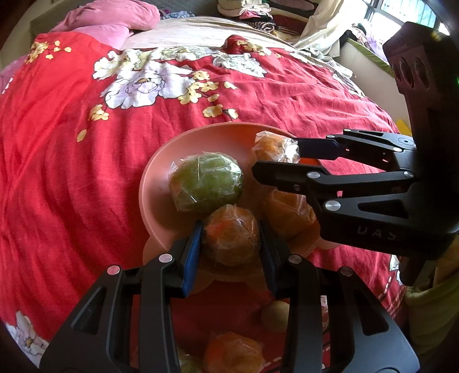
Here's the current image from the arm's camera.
Give me the width of the plastic-wrapped green fruit near 206,182, please.

52 mm, roughly.

Say the depth of the plastic-wrapped green fruit near 206,182.

Somewhere near 113 mm.

